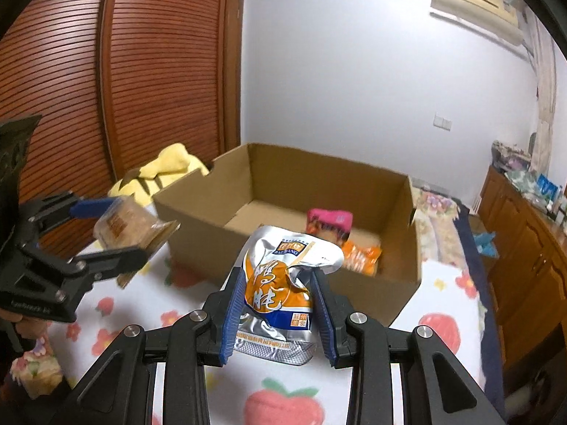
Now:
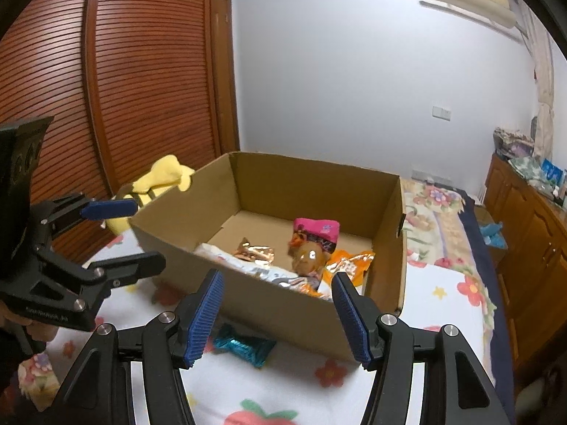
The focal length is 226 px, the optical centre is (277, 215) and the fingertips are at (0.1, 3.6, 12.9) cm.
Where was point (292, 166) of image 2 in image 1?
[308, 160]
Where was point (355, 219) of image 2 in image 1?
[365, 214]
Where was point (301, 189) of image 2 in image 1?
[317, 182]
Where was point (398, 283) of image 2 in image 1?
[415, 271]
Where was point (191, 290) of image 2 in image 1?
[212, 271]
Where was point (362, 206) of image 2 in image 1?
[373, 202]
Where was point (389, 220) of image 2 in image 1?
[399, 216]
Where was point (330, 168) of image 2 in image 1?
[344, 164]
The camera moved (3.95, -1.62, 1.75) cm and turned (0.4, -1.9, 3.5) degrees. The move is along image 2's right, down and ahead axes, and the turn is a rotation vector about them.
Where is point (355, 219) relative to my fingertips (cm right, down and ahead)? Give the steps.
In image 1: (365, 214)
Lens distortion: too large to triangulate
Depth ~ 36.3 cm
Right of the camera ~ 13.1 cm
Down from the camera ~ 0.7 cm
From the fingertips = (right, down, depth) - fingertips = (13.1, 0.7, 36.3) - (0.1, 3.6, 12.9) = (13.0, -2.9, 23.4) cm
Would the fingertips close on that exact spot? no
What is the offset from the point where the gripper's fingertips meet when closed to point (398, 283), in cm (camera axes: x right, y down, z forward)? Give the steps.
In image 1: (415, 271)
Lens distortion: too large to triangulate
Depth ~ 15.2 cm
Right of the camera ~ 9.5 cm
Down from the camera ~ 5.3 cm
From the fingertips = (right, down, depth) - fingertips = (9.5, 5.3, 15.2) - (0.1, 3.6, 12.9) = (9.4, 1.7, 2.3) cm
Would the fingertips close on that exact spot? no
